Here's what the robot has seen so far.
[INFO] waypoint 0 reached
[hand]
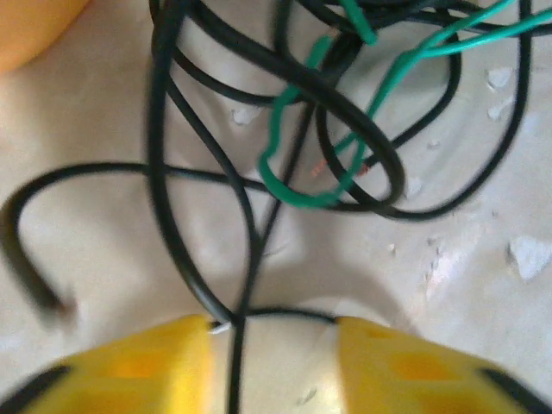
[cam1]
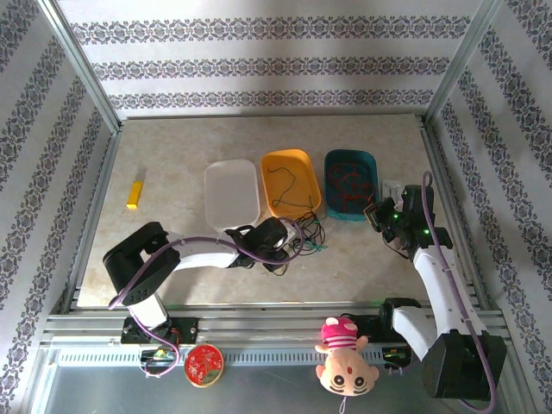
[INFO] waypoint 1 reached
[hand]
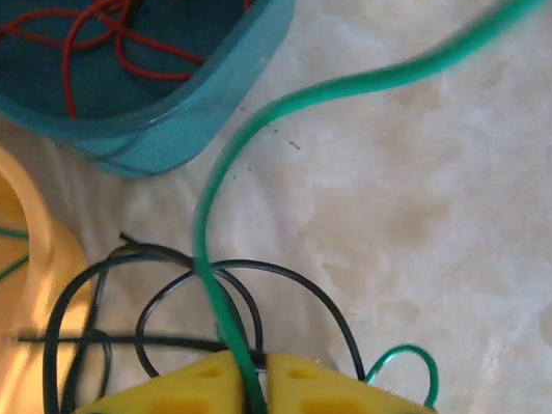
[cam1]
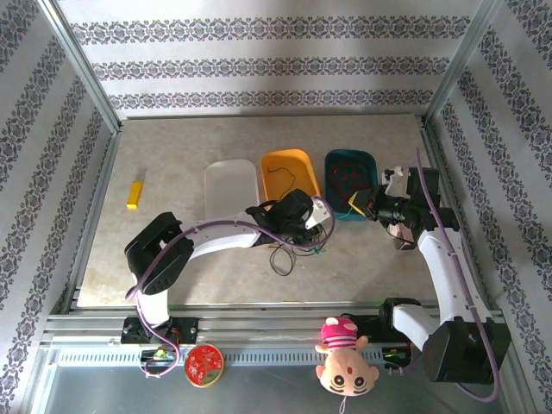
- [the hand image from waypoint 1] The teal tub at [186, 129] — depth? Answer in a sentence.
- Its depth is about 156 mm.
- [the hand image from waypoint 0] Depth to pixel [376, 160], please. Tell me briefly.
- Depth: 103 mm.
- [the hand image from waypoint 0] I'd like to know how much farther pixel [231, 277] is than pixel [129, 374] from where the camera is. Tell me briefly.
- 26 mm farther.
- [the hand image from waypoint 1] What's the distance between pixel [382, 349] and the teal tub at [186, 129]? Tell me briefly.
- About 120 mm apart.
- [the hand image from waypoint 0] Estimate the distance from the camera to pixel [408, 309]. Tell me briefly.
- About 101 mm from the camera.
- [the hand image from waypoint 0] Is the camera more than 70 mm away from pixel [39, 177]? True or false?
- true
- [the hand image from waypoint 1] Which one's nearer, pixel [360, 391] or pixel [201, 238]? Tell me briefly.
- Pixel [360, 391].
